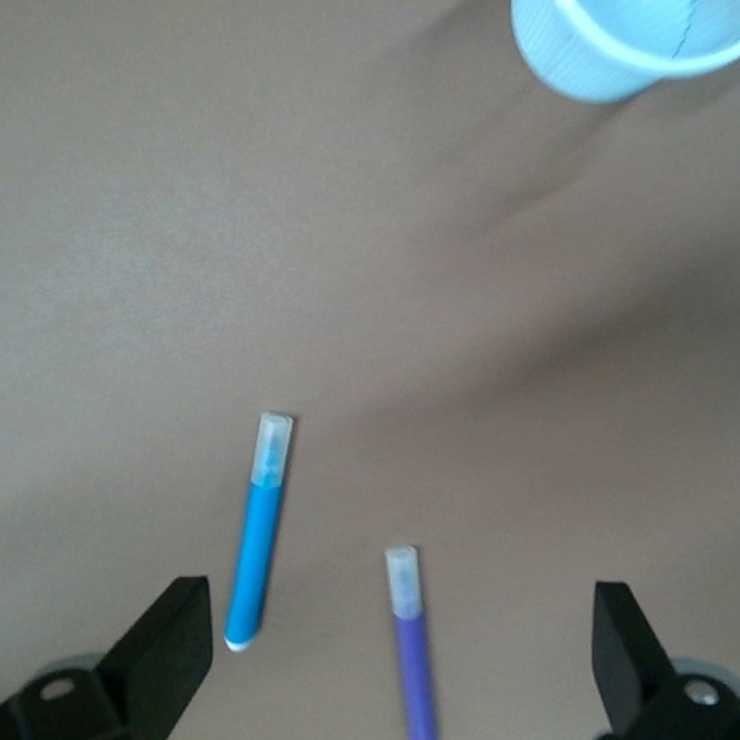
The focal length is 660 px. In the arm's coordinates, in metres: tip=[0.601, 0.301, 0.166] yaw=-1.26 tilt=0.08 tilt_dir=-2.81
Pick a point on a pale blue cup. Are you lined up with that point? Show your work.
Pale blue cup: pixel (577, 11)
Going straight down, the gripper lands at: (426, 406)
Error right in the image ≈ 0.051 m
Error up in the image ≈ 0.157 m
Image right, in the arm's axes = (cos(yaw), sin(yaw)) = (cos(-1.26), sin(-1.26)) = (0.306, -0.952)
Image up, in the arm's axes = (-sin(yaw), cos(yaw)) = (0.952, 0.306)
Move = error right * image right + error up * image up = 0.051 * (0.306, -0.952) + 0.157 * (0.952, 0.306) = (0.165, -0.001) m
New position = tip + move = (0.601, 0.301) + (0.165, -0.001) = (0.766, 0.300) m
Distance to move = sqrt(0.165^2 + (-0.001)^2) = 0.165 m
Lined up (within 0.02 m)? 0.165 >= 0.02, so no
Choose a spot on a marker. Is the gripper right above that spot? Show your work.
Marker: pixel (272, 443)
Going straight down, the gripper lands at: (426, 406)
Error right in the image ≈ -0.078 m
Error up in the image ≈ -0.017 m
Image right, in the arm's axes = (cos(yaw), sin(yaw)) = (cos(-1.26), sin(-1.26)) = (0.306, -0.952)
Image up, in the arm's axes = (-sin(yaw), cos(yaw)) = (0.952, 0.306)
Move = error right * image right + error up * image up = -0.078 * (0.306, -0.952) + (-0.017) * (0.952, 0.306) = (-0.040, 0.069) m
New position = tip + move = (0.601, 0.301) + (-0.040, 0.069) = (0.561, 0.370) m
Distance to move = sqrt((-0.040)^2 + 0.069^2) = 0.080 m
Lined up (within 0.02 m)? 0.080 >= 0.02, so no
